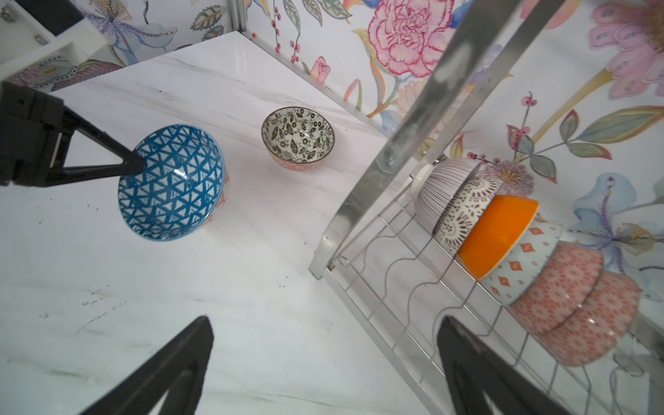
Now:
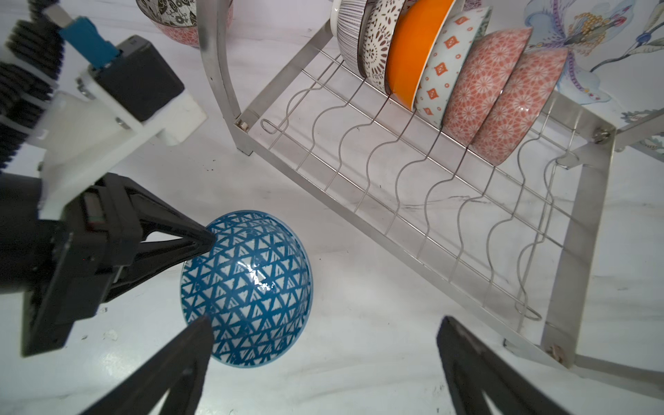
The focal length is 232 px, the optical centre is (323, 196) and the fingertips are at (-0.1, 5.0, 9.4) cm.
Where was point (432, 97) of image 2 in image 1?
[503, 283]
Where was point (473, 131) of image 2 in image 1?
[542, 328]
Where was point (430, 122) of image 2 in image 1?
[495, 298]
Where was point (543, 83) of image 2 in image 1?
[618, 314]
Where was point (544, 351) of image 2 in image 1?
out of view
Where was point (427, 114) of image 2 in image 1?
[494, 292]
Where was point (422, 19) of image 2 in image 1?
[499, 220]
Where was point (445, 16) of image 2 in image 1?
[525, 228]
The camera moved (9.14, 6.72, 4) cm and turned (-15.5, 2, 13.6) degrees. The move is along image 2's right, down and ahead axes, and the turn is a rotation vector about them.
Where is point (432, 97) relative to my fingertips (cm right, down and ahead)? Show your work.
In image 1: (503, 283)
Lens distortion: small, but non-square pixels can throw off triangulation
Depth by eye ≈ 24.4 cm
Right of the camera ≈ 11.5 cm
Down from the camera ≈ -9.8 cm
Offset = (right, down, depth) - fingertips = (11.5, -9.8, 24.4) - (-0.1, 5.0, 9.4) = (11.6, -14.8, 15.0) cm
Between the fingers? no
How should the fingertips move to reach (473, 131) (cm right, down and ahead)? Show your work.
In image 1: (542, 328)
Lens distortion: small, but non-square pixels can throw off triangulation
Depth by eye ≈ 24.2 cm
Right of the camera ≈ 15.7 cm
Down from the camera ≈ -6.4 cm
Offset = (right, down, depth) - fingertips = (15.7, -6.4, 24.2) - (-0.1, 5.0, 9.4) = (15.8, -11.4, 14.8) cm
Between the fingers? no
